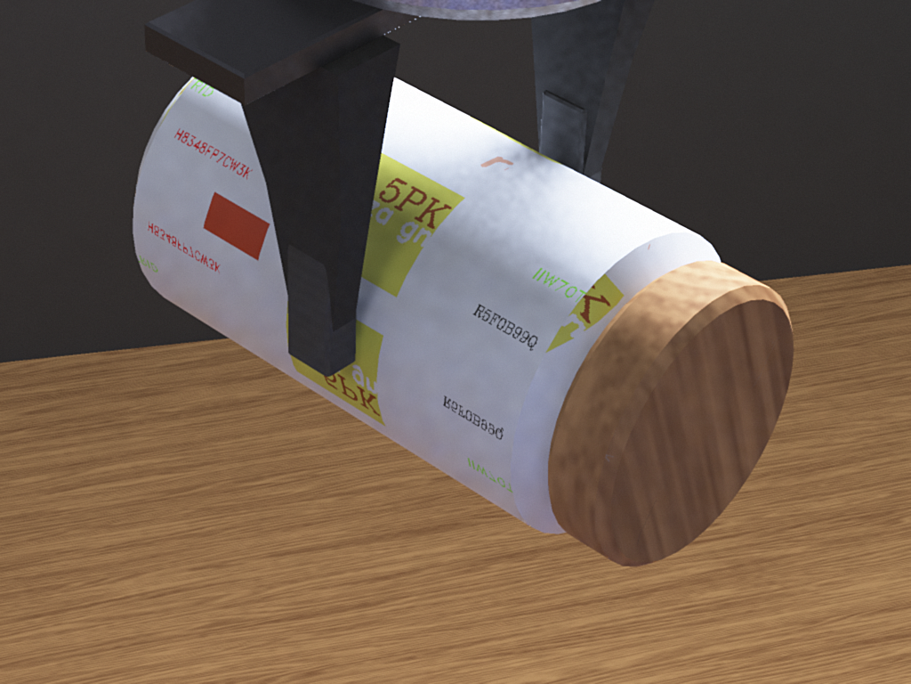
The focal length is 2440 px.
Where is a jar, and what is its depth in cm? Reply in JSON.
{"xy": [495, 320], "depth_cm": 44.3}
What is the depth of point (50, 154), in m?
2.860
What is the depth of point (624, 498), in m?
0.440
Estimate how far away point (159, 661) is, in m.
2.367
